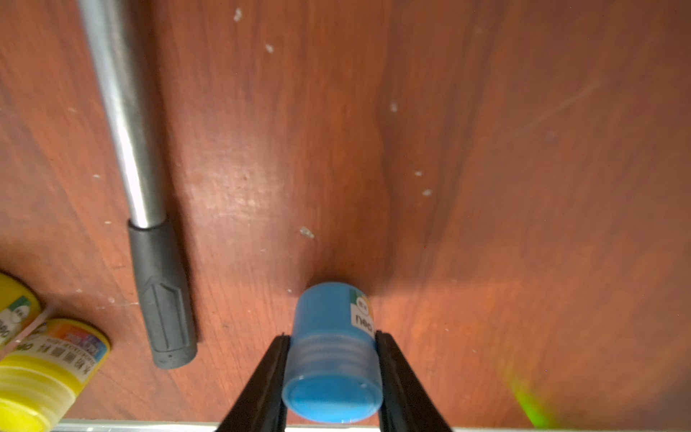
How far is the yellow cans located at (x=49, y=359) away from the hammer located at (x=123, y=112) in centimeters? A rough figure will do. Number only.
=> 12
Using depth, how far is the blue can located at (x=333, y=359) from the table located at (x=523, y=150) in centimeters? A rough figure will do. Number only.
=> 8
Next: the blue can located at (x=333, y=359) or the yellow cans located at (x=49, y=359), which is closer to the camera?
=> blue can
Give me the depth of the hammer located at (x=123, y=112). Measure in centimeters. A rough figure will do. Number only.
=> 6
Depth reading at pixel (x=403, y=343) in centimeters? A rough figure will do. Number only.
=> 13
What's the depth to the table located at (x=523, y=150) in centimeters? A rough figure will do. Number only.
=> 8
Pixel (x=103, y=386) vs pixel (x=345, y=381): how much deeper into the scene is the first in centimeters? A rough figure will do. Number only.
=> 8
Estimate the true distance between pixel (x=345, y=381) and pixel (x=344, y=220). Measure in centimeters. A rough figure will do. Number only.
=> 5
